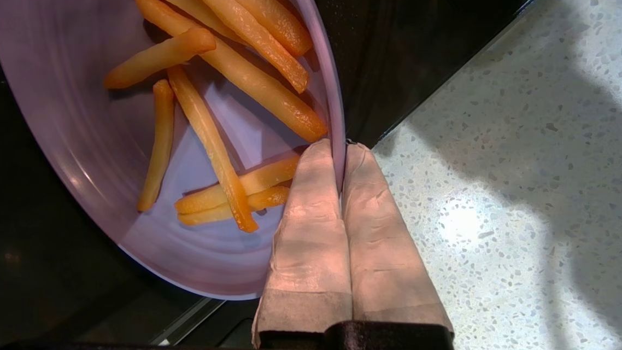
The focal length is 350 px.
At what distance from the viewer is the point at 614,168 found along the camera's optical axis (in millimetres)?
171

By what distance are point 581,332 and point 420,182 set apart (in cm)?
12.6

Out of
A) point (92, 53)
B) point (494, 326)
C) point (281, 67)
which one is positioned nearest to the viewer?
point (281, 67)

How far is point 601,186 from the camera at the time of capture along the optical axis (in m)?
0.177

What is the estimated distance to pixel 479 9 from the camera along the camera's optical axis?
169 mm

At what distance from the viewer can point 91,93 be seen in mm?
196

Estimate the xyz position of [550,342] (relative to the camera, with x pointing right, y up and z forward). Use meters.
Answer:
(0.148, -0.104, 0.221)

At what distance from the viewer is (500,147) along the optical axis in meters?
0.193

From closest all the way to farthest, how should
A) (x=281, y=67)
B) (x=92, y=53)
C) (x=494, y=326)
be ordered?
(x=281, y=67) < (x=92, y=53) < (x=494, y=326)

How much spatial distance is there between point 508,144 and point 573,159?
30 millimetres

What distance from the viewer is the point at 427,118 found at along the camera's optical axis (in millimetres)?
207

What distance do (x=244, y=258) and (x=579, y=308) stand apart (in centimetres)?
19.3

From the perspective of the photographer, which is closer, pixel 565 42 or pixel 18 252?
pixel 565 42

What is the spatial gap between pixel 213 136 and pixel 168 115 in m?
0.033

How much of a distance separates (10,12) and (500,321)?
0.329m

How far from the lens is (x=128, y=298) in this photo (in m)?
0.257

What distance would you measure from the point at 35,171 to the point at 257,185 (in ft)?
0.645

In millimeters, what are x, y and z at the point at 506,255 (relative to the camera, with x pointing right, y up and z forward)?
(117, -48, 214)

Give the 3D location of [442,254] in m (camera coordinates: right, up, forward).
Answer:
(0.086, -0.052, 0.235)

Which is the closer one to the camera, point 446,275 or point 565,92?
point 565,92

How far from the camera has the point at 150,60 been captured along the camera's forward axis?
0.570 feet

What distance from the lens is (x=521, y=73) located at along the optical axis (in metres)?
0.175

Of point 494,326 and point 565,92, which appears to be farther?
point 494,326
